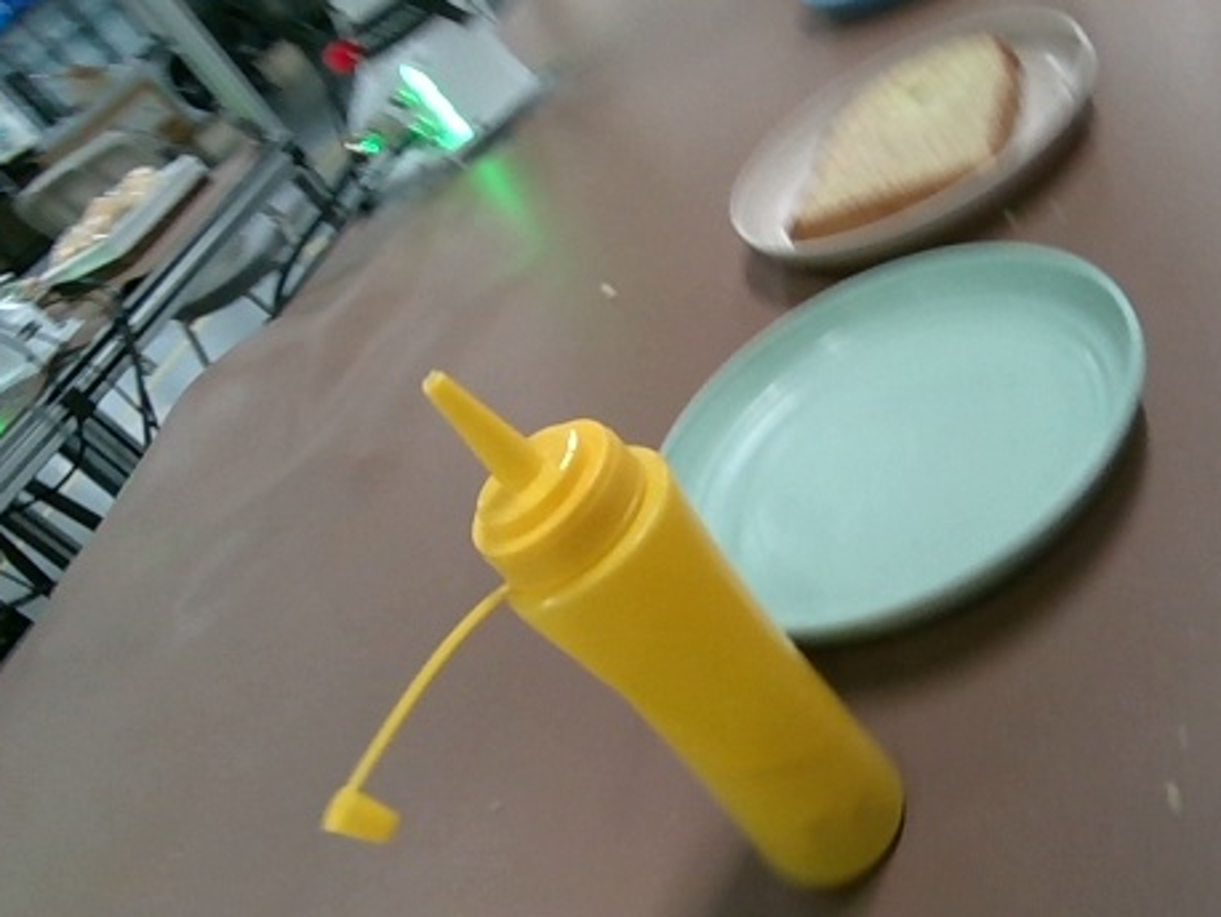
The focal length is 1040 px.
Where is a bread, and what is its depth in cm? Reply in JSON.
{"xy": [907, 137], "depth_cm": 53.7}
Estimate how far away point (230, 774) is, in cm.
49.8
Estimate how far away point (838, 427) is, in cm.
42.9
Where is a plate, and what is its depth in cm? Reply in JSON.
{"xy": [1051, 57], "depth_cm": 53.3}
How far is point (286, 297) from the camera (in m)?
1.03
